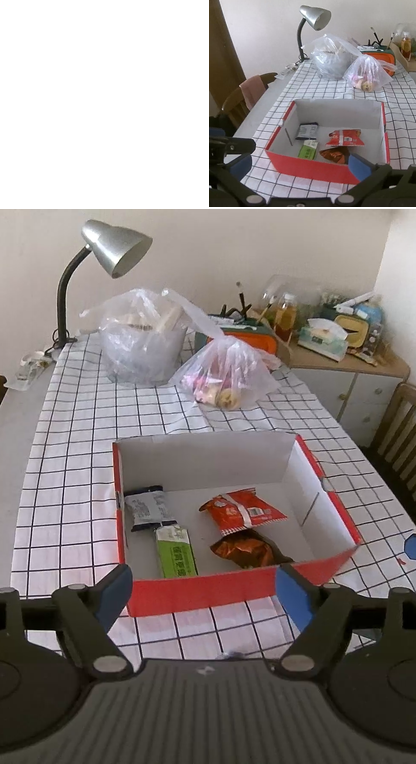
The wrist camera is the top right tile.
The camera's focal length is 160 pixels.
What width must the gripper clear to close on the grey snack packet at column 307, row 130?
2.5 in
Could you figure out which of the red cardboard box at column 310, row 167 and the grey snack packet at column 307, row 130 is farther away?
the grey snack packet
